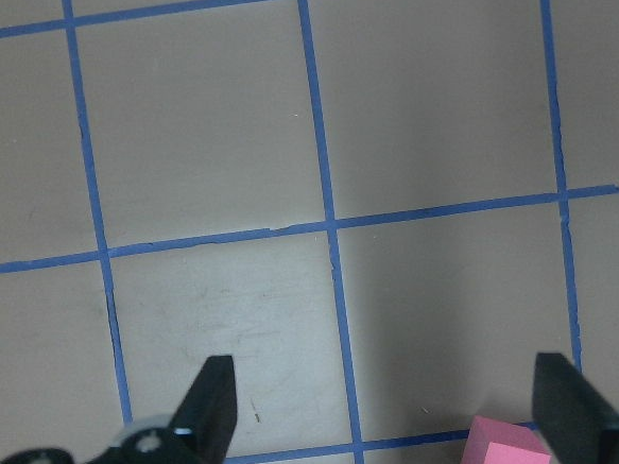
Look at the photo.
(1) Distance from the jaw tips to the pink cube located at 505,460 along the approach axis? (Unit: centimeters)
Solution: Looks like 26.7 cm.
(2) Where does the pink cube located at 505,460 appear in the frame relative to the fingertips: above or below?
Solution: The pink cube located at 505,460 appears below the fingertips in the frame.
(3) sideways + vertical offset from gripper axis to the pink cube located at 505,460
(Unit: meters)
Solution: Go 0.130 m to the right and 0.222 m down.
